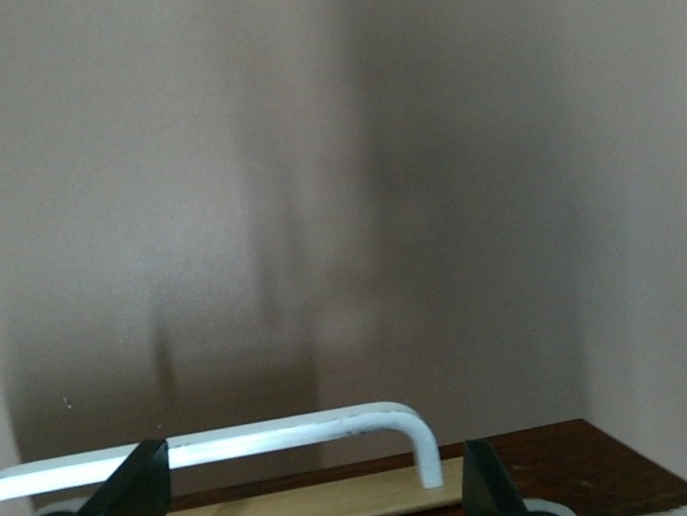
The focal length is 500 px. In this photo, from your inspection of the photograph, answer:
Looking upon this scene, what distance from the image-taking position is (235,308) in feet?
1.005

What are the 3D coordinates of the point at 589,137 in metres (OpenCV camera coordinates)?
(0.157, -0.076, 0.316)

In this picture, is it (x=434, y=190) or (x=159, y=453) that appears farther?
(x=434, y=190)

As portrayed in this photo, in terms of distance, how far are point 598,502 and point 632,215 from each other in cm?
21.5

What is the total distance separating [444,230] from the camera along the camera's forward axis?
31.3 centimetres

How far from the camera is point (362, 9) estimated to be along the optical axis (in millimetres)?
297

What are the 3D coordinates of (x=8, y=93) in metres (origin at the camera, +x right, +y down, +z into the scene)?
(-0.190, -0.093, 0.284)

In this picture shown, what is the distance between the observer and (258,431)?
0.598 feet

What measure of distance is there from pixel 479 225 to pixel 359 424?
0.175 m

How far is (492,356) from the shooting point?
32.3 centimetres

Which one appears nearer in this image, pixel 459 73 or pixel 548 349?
pixel 459 73

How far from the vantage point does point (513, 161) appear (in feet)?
1.028

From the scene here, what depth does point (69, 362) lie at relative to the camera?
0.300 m

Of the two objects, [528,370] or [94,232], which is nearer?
[94,232]

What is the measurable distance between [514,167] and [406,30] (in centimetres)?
10.7

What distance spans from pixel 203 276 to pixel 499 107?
209 mm

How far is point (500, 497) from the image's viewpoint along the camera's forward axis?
11.5cm
